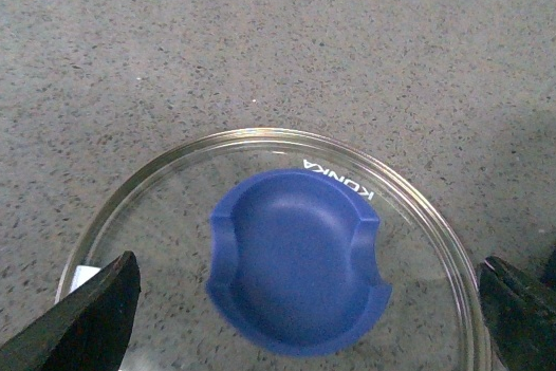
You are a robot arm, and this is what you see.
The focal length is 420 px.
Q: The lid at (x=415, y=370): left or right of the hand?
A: right
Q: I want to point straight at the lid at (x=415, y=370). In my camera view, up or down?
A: down
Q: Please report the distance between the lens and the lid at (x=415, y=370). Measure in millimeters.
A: roughly 159 millimeters
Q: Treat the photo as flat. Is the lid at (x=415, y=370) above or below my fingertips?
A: below
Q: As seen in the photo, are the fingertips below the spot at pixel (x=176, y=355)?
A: no
